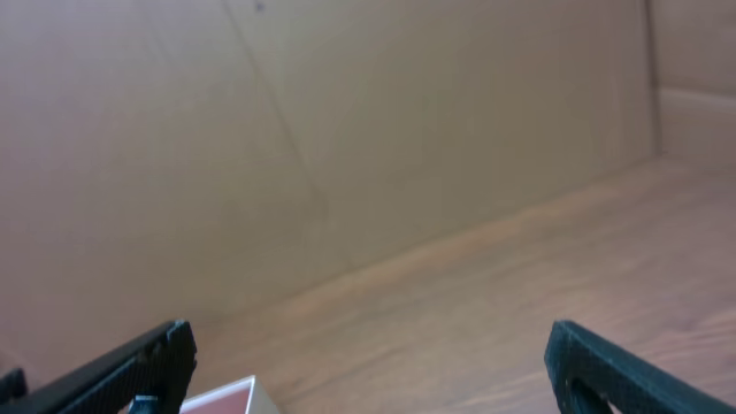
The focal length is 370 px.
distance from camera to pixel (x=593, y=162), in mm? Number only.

747

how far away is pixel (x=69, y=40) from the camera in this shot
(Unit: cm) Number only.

60.9

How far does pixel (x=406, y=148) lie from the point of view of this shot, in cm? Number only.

71.5

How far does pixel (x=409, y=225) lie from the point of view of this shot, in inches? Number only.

30.7

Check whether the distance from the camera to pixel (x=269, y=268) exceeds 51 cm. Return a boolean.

True

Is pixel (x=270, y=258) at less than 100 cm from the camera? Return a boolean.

True

